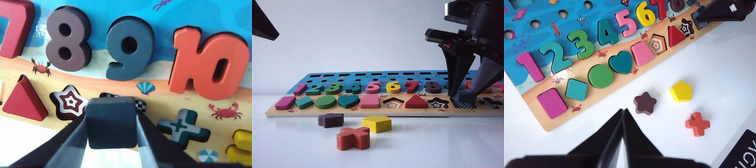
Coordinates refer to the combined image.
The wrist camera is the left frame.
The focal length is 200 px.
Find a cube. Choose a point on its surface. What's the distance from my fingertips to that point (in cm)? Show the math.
Where the fingertips would meet: pixel (111, 116), depth ≈ 13.7 cm
Cube: pixel (111, 122), depth ≈ 12.5 cm
Ahead = object depth - fingertip depth = 12.5 - 13.7 = -1.2 cm
Right of the fingertips ≈ 0.1 cm
Down from the fingertips ≈ 0.2 cm
Straight-line distance = sqrt(ahead^2 + right^2 + down^2) = sqrt((-1.2)^2 + 0.1^2 + 0.2^2) = 1.2 cm
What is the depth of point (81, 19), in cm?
11.7
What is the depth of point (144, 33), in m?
0.111
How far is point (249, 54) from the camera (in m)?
0.104
